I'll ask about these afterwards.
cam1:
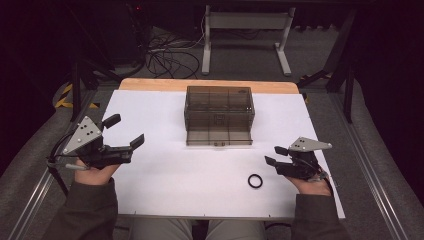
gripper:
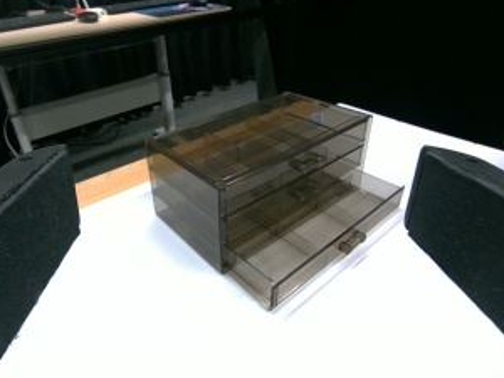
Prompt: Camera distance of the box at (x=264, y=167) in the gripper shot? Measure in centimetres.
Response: 34.3

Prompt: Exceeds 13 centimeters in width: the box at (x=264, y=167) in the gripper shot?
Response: yes

